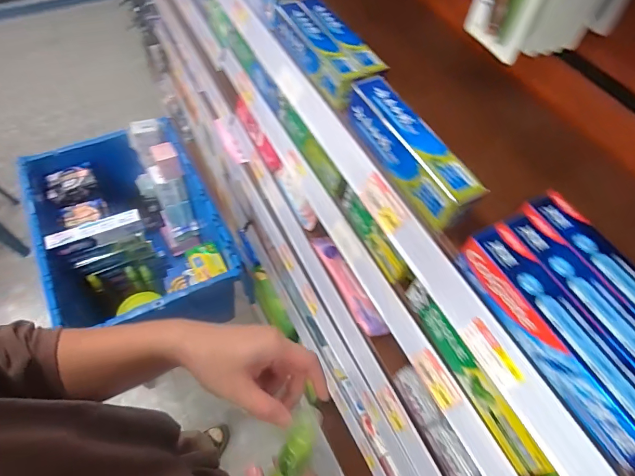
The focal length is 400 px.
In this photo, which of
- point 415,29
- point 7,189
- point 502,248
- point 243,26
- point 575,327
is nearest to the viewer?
point 575,327

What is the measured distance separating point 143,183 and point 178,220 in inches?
7.11

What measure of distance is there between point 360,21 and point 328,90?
1.273 feet

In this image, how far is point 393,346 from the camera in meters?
0.674

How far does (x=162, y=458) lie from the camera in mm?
461

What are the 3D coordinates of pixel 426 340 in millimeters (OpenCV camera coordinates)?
(143, 135, 531)

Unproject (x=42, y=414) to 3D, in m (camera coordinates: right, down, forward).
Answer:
(-0.220, 0.142, 0.312)

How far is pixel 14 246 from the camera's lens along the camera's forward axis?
6.444 ft

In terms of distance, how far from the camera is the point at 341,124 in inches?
20.42

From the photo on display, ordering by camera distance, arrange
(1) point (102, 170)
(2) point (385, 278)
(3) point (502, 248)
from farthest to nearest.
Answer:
(1) point (102, 170), (2) point (385, 278), (3) point (502, 248)

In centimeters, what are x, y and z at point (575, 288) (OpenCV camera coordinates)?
(22.2, 4.3, 35.2)

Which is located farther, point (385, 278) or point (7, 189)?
point (7, 189)

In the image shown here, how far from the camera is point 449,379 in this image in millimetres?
502

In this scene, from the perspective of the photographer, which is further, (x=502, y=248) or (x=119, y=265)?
(x=119, y=265)

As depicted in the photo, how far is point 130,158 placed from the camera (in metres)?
1.297

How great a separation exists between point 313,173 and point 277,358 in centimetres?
35.3

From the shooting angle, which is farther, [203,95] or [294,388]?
[203,95]

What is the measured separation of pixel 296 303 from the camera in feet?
4.259

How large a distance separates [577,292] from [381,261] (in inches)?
10.33

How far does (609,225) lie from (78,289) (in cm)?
121.7

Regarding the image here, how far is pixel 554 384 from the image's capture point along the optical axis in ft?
1.123

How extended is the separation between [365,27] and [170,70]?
5.262 ft

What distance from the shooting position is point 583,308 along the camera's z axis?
0.341 m
